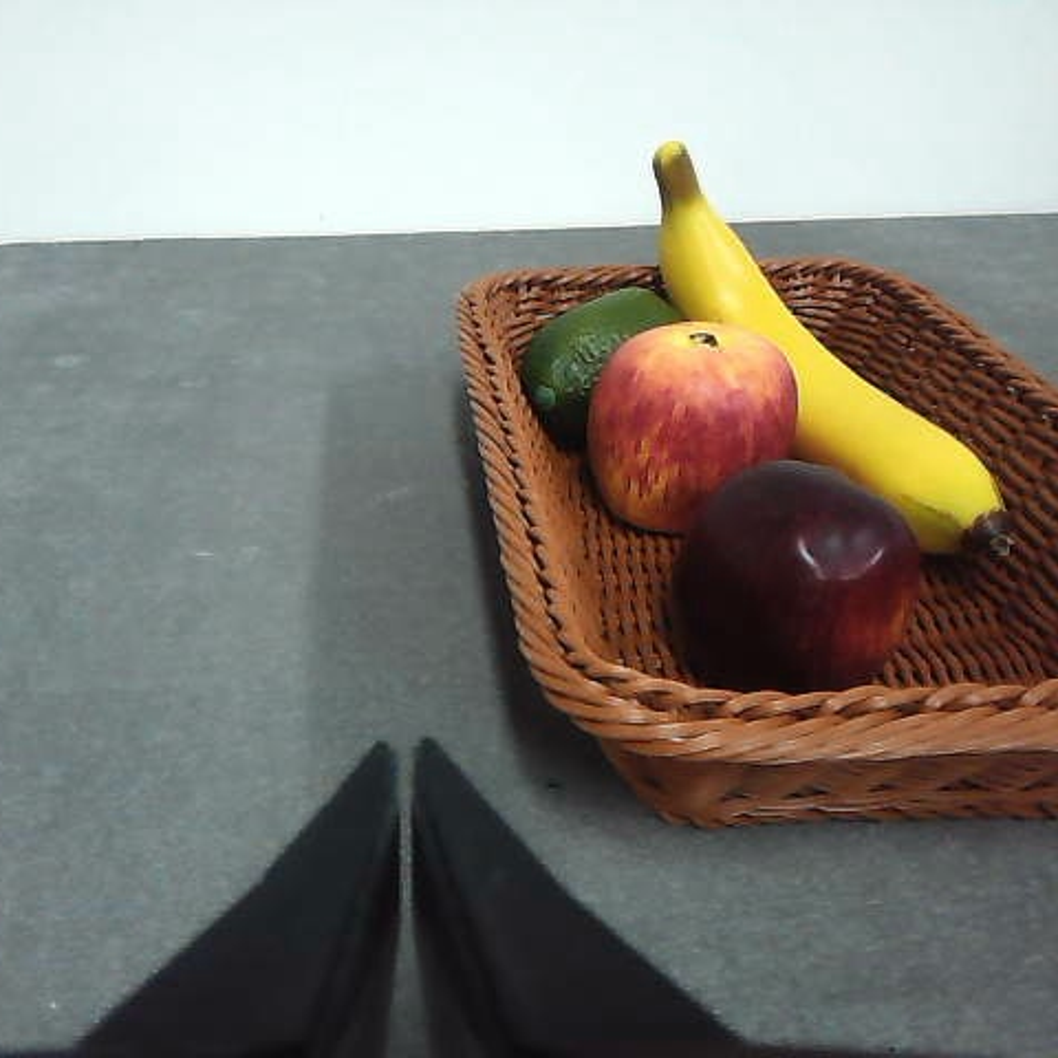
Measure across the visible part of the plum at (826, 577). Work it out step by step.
Real size ≈ 6.5 cm
Endpoints: (673, 571), (917, 581)
Apparent size = √((917 - 673)² + (581 - 571)²) = 244 px
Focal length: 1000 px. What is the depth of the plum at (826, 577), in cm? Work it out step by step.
Depth = focal length × real size / apparent size = 1000 × 6.5 / 244 = 26.6 cm
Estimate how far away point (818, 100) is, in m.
0.68
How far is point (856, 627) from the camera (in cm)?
25.5
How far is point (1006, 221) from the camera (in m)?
0.71
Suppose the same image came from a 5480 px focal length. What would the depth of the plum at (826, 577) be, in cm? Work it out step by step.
Depth = focal length × real size / apparent size = 5480 × 6.5 / 244 = 146.0 cm
